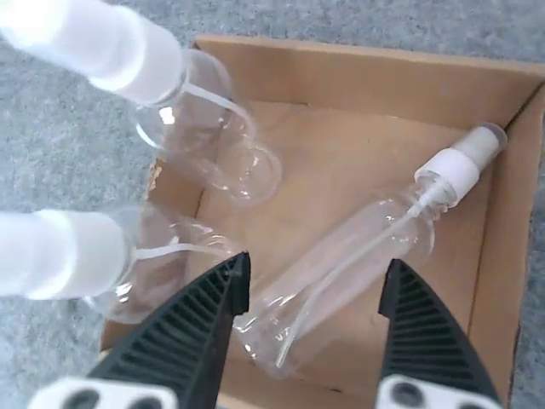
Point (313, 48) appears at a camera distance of seven inches.
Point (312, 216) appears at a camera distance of eight inches.
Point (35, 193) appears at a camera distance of ten inches.
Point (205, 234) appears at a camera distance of nine inches.
